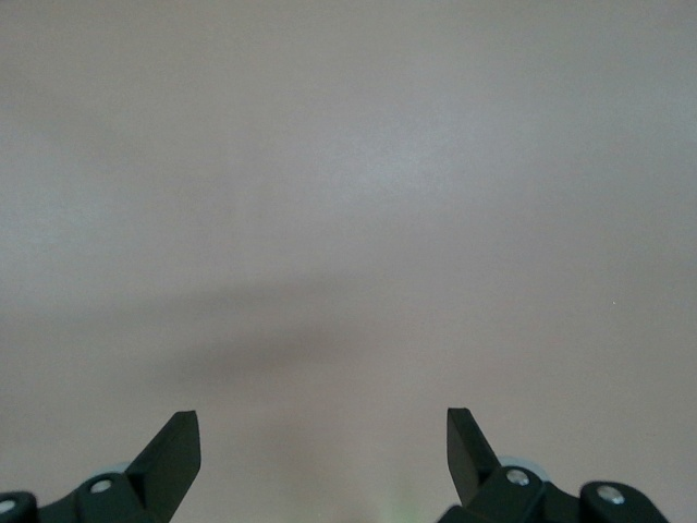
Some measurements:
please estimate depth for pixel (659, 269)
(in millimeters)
The camera is 663 millimeters from pixel (659, 269).

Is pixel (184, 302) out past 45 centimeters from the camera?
yes

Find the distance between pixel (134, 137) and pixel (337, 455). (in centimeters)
It comes to 59.6 centimeters.

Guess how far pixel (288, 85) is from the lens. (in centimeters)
Depth: 62.0 centimeters.

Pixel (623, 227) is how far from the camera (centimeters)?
65.3 centimeters.

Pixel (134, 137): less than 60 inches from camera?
yes

